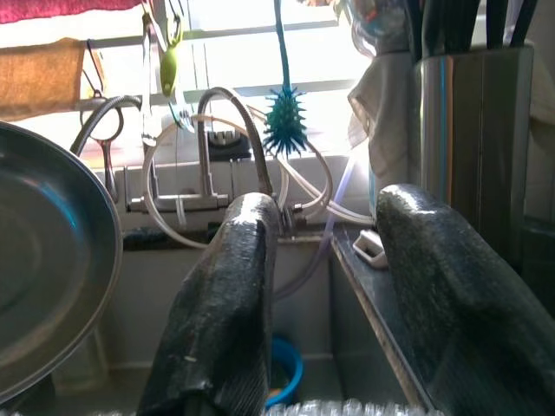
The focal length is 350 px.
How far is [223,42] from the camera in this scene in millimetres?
618

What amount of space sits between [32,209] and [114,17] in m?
0.512

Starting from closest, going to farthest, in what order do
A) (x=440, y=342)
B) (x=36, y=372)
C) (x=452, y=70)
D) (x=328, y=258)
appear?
1. (x=440, y=342)
2. (x=36, y=372)
3. (x=452, y=70)
4. (x=328, y=258)

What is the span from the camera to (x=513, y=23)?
1.193 ft

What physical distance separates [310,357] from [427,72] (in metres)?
0.483

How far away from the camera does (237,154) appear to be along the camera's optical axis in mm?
628

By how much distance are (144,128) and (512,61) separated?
509 mm

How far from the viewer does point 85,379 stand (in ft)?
1.869

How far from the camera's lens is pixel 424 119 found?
38.5 centimetres

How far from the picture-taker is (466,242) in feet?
0.211

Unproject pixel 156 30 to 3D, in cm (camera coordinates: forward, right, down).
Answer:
(57.4, -20.1, -28.9)

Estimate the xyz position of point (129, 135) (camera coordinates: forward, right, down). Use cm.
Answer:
(65.5, -28.0, -12.9)

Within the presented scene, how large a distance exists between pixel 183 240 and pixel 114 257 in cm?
30.4

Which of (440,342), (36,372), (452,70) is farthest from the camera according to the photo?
(452,70)

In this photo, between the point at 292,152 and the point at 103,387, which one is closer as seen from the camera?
the point at 292,152

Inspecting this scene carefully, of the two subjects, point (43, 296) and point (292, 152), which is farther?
point (292, 152)

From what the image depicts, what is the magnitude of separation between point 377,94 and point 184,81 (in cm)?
31.1

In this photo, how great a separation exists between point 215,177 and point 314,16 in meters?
0.321

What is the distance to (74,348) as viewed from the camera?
232 millimetres

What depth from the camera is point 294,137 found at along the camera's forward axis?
17.26 inches

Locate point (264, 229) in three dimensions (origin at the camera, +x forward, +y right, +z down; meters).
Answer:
(0.077, -0.003, 0.006)

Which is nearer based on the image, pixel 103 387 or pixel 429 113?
pixel 429 113

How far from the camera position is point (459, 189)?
36.6cm
